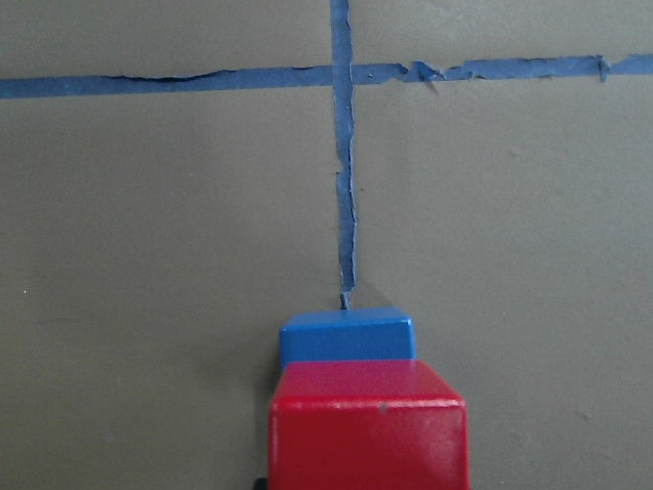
Operator: Roughly how far is the point at [82, 441] from the point at [180, 258] in the actual scene?
[1] 207 millimetres
[2] 439 millimetres
[3] 98 millimetres
Robot: [3] 98 millimetres
Operator: Distance of the point at [558, 182] from the lens?
[1] 227 millimetres
[2] 132 millimetres
[3] 77 millimetres
Robot: [1] 227 millimetres
Operator: How far off is the point at [542, 43] from whoever took this picture?
[1] 109 millimetres
[2] 231 millimetres
[3] 51 millimetres
Robot: [2] 231 millimetres
Operator: Could you estimate how far the point at [272, 271] is from the camera?
[1] 228 millimetres
[2] 156 millimetres
Robot: [1] 228 millimetres
Operator: The point at [50, 330] — depth?
[1] 228 millimetres
[2] 334 millimetres
Robot: [1] 228 millimetres
Operator: What is the direct line distance between the point at [399, 250] and the point at [50, 330]?
[1] 245 millimetres
[2] 84 millimetres
[3] 120 millimetres
[4] 171 millimetres
Robot: [4] 171 millimetres
Operator: Find the distance between the point at [180, 258] and the camera.
[1] 229 millimetres
[2] 331 millimetres
Robot: [1] 229 millimetres
